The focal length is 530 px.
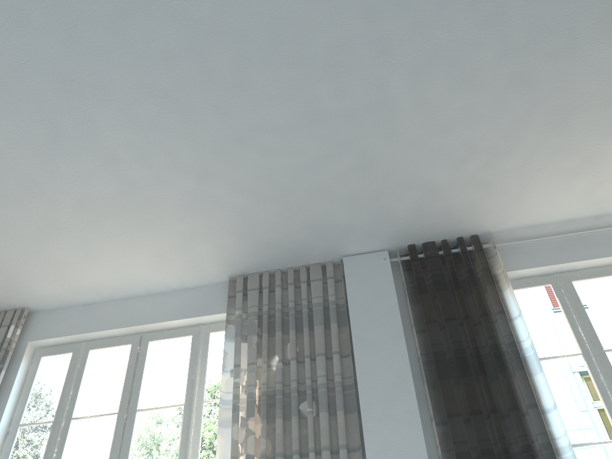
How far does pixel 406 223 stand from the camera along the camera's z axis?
413cm

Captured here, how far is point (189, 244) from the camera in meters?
4.20

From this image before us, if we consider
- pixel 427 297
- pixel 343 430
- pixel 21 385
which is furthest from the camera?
pixel 21 385

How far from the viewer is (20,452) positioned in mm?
4013

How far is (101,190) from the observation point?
3.74m

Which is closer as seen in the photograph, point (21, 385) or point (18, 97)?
point (18, 97)

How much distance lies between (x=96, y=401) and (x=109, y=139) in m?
2.11

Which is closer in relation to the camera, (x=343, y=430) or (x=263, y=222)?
(x=343, y=430)

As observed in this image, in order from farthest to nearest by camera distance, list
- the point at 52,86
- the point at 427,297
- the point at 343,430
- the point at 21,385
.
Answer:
the point at 21,385 > the point at 427,297 > the point at 343,430 > the point at 52,86

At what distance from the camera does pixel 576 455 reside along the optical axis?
3.28m

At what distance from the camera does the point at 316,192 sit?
3.84 meters

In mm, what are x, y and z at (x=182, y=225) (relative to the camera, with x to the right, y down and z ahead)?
(-939, -85, 4032)

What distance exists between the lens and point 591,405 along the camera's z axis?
3.46 m

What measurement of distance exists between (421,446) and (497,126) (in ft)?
6.88

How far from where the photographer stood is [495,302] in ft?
12.6

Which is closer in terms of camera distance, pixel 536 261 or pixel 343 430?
pixel 343 430

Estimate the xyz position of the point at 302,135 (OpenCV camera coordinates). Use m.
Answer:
(-0.02, -0.65, 3.46)

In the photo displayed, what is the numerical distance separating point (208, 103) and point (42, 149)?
116 cm

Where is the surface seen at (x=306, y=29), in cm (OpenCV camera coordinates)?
(0, -114, 292)

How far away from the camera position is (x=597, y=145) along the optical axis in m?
3.63

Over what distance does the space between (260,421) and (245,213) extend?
58.5 inches

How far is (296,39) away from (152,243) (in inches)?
79.9

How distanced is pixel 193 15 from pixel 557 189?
111 inches
